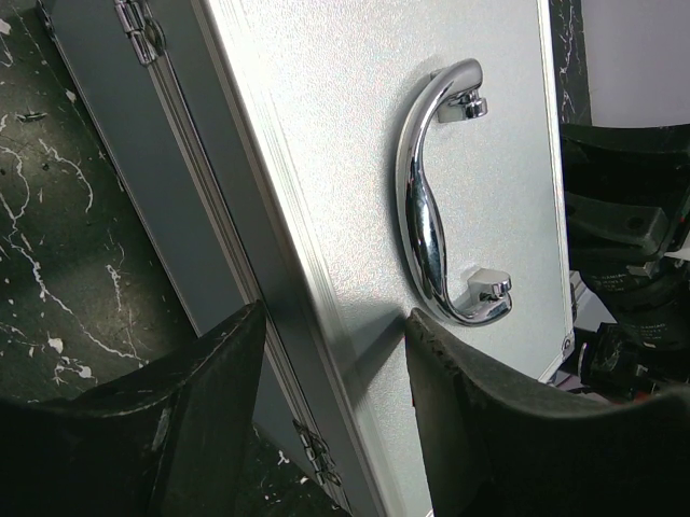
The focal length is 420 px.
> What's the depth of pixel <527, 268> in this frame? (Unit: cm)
It's about 19.3 cm away.
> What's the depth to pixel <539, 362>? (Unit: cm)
Close to 21.7 cm.
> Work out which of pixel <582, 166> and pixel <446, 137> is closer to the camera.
Going with pixel <446, 137>.
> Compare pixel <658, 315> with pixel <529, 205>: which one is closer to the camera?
Pixel <529, 205> is closer to the camera.
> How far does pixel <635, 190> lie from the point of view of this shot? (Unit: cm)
Somewhere near 24.0 cm.
